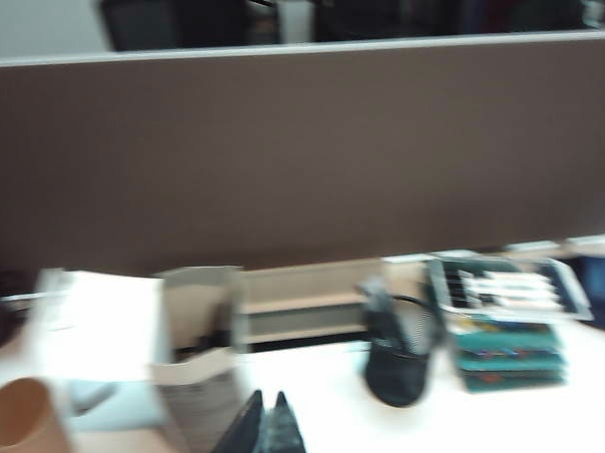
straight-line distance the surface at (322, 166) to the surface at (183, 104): 18 cm
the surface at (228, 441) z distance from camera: 8 cm
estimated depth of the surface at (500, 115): 57 cm
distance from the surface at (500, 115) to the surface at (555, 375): 33 cm
